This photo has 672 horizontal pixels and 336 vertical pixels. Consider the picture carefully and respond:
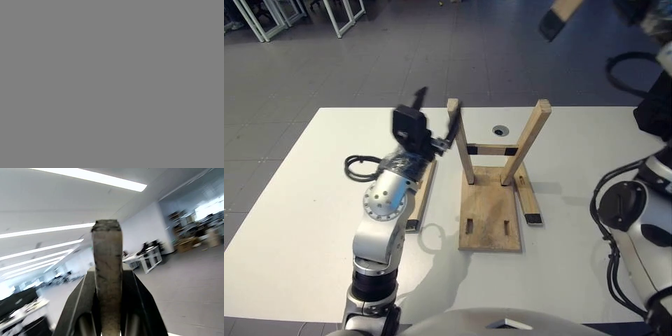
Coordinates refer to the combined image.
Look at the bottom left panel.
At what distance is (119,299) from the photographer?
0.062 metres

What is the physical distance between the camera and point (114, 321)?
0.215 ft

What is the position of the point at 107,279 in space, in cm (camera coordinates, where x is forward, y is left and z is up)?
(6.1, 0.2, -1.2)

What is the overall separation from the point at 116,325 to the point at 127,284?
27 millimetres

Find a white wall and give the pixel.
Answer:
(150,231)

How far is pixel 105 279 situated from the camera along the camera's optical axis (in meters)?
0.061

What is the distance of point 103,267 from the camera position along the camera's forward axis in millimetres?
60

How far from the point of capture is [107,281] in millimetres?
61

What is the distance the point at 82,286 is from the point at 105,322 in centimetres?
2.7

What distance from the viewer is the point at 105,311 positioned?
63 mm

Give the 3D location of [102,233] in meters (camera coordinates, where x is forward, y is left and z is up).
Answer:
(0.056, 0.005, 0.013)

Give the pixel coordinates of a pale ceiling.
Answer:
(52, 203)

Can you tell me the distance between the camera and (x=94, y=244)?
0.191 feet

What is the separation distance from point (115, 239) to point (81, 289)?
36mm

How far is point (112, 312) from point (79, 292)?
0.023 meters

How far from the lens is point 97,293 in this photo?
6.2 centimetres
